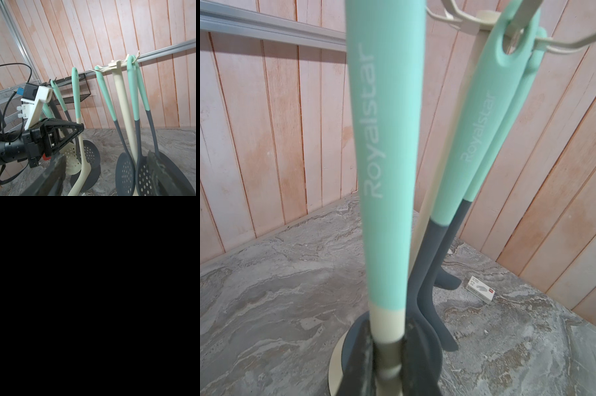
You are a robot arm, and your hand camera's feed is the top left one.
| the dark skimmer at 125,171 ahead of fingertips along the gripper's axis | 127 mm |
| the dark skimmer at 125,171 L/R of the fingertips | right |
